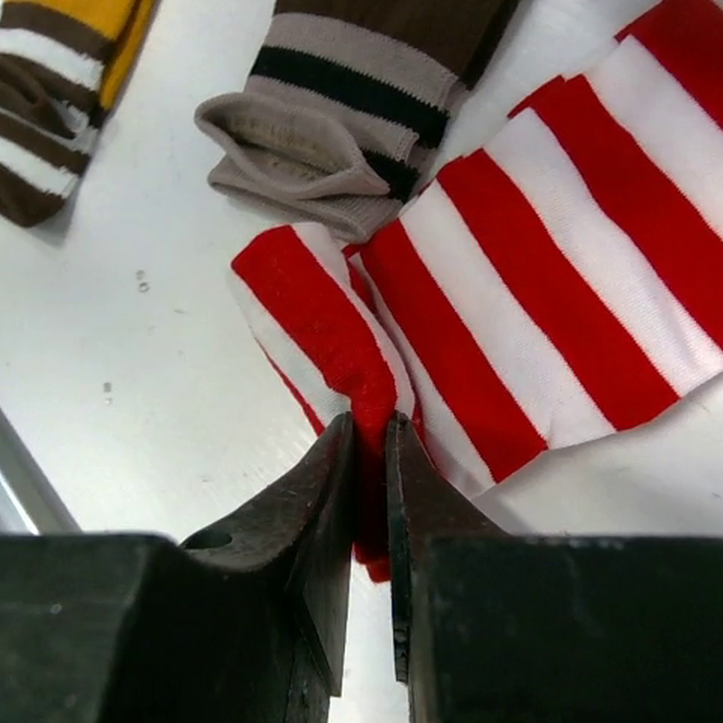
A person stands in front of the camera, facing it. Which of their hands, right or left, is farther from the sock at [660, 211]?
Right
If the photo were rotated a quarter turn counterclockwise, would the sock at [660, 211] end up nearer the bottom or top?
Top
